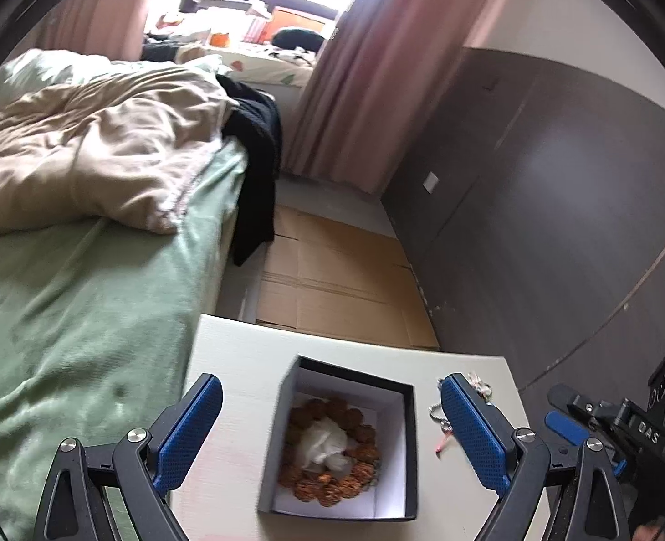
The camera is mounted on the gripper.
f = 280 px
Depth order question: does the white cushion at column 324, row 442 come after pixel column 342, row 64 going away from the camera? Write 1 for yes and 0 for no.
=> 0
what depth is pixel column 273, row 261 at
=> approximately 1020 mm
Guess how far pixel column 314, row 430 is from the lens.
=> approximately 193 mm
Camera-to-dark wall panel at column 556, row 217 range?
=> approximately 621 mm
how far away is the dark wall panel at column 556, row 217 from the white cushion at column 324, row 442
=> approximately 851 mm
